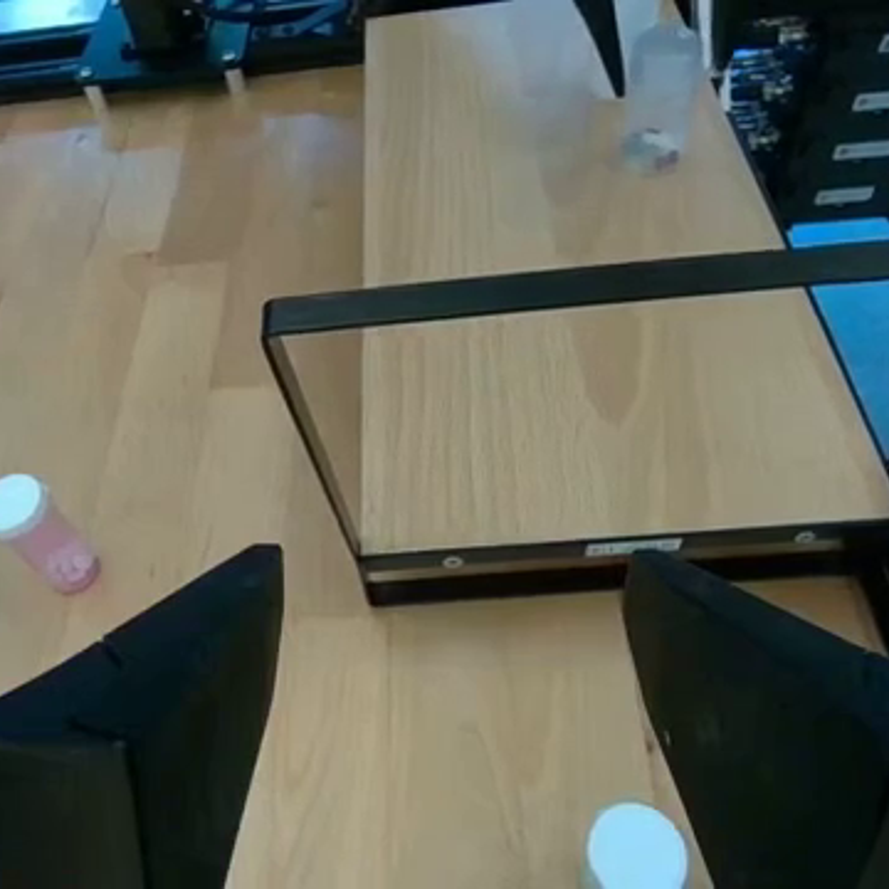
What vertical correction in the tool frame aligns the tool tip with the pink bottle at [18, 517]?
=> down 7.5cm
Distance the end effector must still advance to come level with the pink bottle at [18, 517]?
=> 18.6cm
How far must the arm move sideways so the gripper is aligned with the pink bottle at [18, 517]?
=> left 15.4cm
